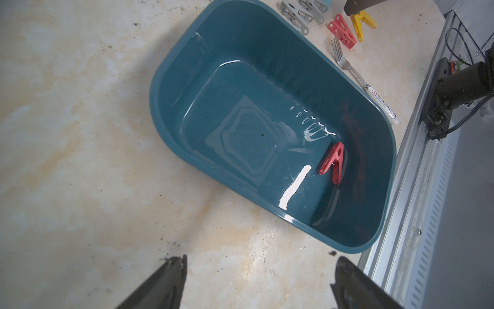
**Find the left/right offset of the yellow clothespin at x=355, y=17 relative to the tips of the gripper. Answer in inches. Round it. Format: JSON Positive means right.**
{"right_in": 7}

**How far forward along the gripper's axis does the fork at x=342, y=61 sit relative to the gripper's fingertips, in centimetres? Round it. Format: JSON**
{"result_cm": 26}

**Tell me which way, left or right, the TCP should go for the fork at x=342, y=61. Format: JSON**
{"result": "right"}

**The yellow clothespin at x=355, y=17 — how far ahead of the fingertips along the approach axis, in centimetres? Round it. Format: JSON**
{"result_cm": 32}

